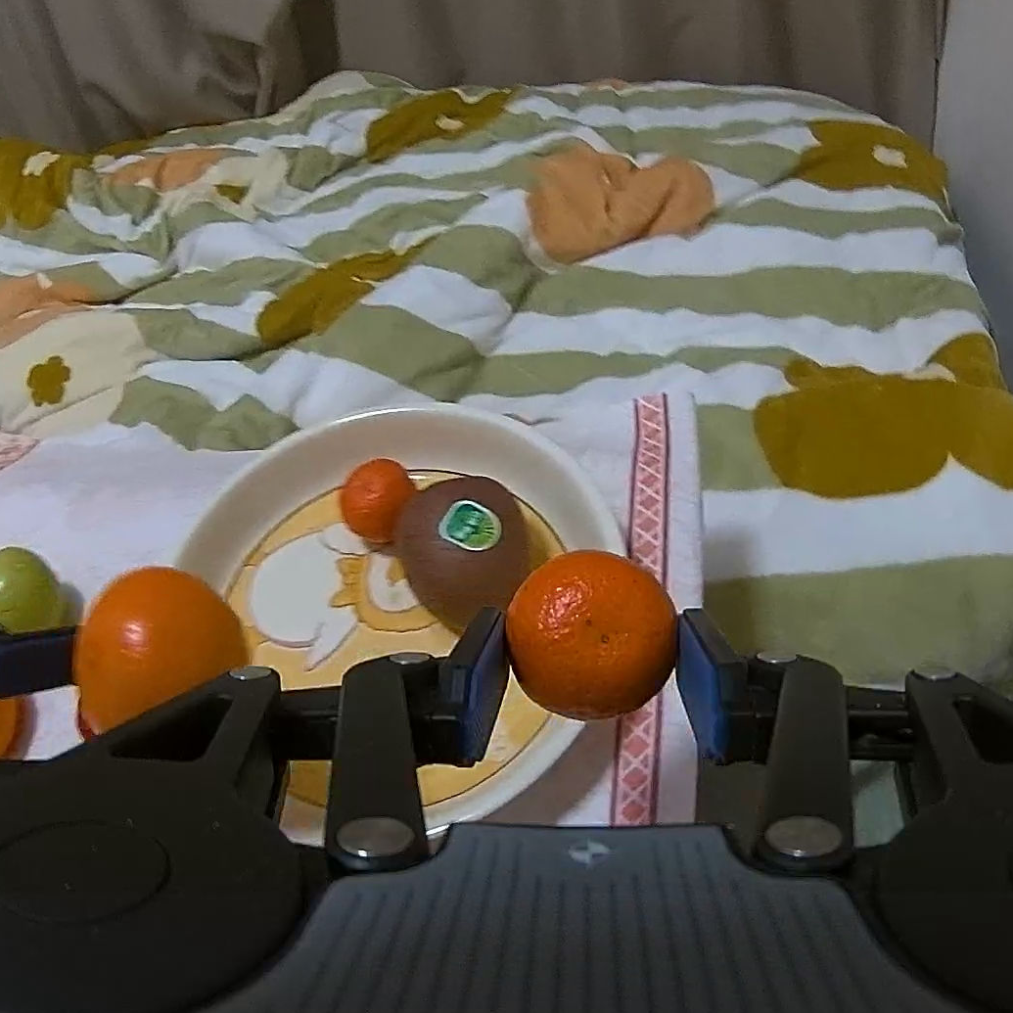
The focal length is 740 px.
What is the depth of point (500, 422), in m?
0.319
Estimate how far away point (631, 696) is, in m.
0.129
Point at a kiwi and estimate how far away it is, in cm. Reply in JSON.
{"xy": [459, 541], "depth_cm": 26.5}
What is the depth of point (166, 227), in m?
0.884
